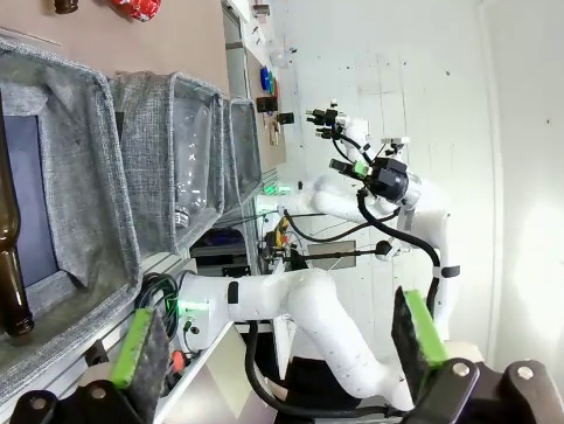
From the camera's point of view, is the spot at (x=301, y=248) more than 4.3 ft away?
Yes

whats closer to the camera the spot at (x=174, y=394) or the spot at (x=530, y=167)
spot at (x=174, y=394)

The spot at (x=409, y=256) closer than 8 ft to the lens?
No

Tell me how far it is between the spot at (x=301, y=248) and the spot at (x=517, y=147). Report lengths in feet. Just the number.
6.6

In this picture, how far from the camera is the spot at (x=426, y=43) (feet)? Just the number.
11.7

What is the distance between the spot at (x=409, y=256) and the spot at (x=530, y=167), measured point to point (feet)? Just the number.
5.0

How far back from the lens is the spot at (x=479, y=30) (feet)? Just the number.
11.2

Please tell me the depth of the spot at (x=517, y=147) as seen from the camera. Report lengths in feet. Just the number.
10.2

